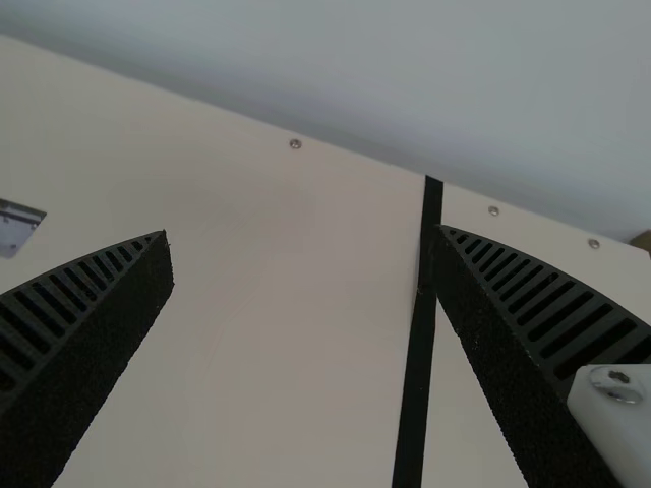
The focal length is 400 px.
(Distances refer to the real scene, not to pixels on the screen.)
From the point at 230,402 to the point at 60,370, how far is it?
0.885 feet

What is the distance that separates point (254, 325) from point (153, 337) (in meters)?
0.085

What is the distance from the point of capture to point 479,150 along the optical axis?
50.6 cm

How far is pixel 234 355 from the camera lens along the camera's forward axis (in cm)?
33.9

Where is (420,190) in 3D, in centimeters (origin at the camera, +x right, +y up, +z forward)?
(11.4, 6.4, 48.4)

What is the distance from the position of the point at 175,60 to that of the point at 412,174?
0.324 m

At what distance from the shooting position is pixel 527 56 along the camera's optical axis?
1.323 ft

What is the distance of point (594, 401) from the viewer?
58mm

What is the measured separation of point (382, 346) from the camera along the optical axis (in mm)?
372

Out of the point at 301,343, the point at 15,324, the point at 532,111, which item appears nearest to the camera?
the point at 15,324

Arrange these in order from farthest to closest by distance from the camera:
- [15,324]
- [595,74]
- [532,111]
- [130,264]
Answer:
1. [532,111]
2. [595,74]
3. [130,264]
4. [15,324]

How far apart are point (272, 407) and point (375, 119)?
35.3 centimetres

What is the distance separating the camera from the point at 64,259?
347mm

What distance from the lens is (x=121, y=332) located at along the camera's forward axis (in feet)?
0.307

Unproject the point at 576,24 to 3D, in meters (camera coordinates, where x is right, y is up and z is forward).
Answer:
(0.235, 0.206, 0.371)

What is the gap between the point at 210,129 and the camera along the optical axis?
460mm

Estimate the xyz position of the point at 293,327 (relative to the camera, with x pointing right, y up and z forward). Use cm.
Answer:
(-3.0, -7.6, 36.3)

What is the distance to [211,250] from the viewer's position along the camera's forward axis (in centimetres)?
38.3

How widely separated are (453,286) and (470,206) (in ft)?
1.348

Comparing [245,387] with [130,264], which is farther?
[245,387]

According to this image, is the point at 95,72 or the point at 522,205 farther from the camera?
the point at 522,205

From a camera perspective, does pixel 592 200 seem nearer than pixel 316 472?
No

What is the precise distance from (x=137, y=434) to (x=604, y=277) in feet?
1.723
